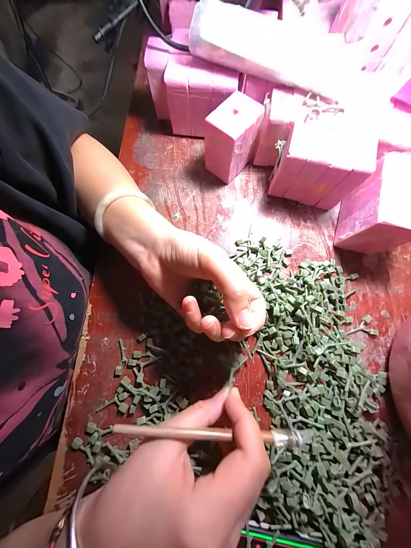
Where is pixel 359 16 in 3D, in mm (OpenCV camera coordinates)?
(177, -297, 204)

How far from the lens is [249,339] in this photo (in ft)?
0.691

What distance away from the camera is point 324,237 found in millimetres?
240

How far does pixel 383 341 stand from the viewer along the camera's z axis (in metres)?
0.209

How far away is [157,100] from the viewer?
252mm

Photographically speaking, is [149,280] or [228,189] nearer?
[149,280]

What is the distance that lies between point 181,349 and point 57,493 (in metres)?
0.188

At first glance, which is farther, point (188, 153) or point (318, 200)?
point (188, 153)

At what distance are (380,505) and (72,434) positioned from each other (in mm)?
319

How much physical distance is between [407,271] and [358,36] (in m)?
0.288

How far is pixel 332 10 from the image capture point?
25.6 centimetres

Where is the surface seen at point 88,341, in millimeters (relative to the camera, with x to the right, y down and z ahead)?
(-142, 83, 216)

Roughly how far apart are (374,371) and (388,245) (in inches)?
5.64

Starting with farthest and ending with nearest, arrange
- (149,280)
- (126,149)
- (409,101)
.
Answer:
(126,149) > (409,101) > (149,280)

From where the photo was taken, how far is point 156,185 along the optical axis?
10.41 inches

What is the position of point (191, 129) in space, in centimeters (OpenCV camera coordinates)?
(-2.1, -21.7, 26.6)

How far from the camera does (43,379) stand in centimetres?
16.1

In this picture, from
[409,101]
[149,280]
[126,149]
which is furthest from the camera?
[126,149]

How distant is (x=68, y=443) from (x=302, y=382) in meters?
0.265

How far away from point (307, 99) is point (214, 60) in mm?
117

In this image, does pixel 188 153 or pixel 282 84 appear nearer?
pixel 282 84

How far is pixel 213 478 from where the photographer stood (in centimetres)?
10.9

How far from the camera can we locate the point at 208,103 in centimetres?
23.0
